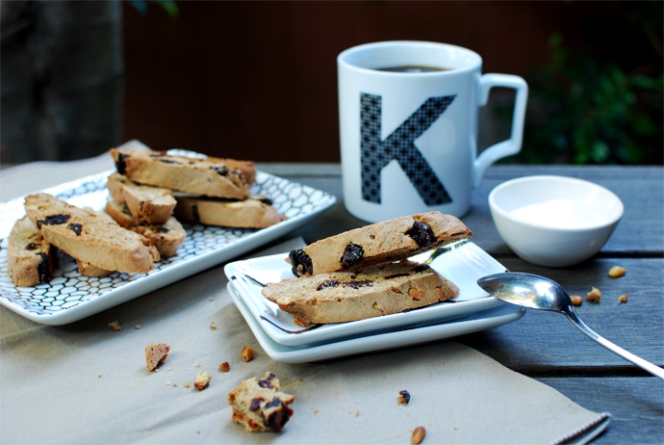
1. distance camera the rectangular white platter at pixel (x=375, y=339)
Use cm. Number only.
44.1
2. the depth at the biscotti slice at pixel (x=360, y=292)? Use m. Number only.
0.450
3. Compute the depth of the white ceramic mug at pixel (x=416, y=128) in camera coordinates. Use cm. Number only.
55.7
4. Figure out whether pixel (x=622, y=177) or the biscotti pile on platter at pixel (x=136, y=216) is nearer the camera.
biscotti pile on platter at pixel (x=136, y=216)
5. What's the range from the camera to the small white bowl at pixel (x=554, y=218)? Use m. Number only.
0.564
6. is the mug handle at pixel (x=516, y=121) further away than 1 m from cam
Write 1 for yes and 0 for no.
0
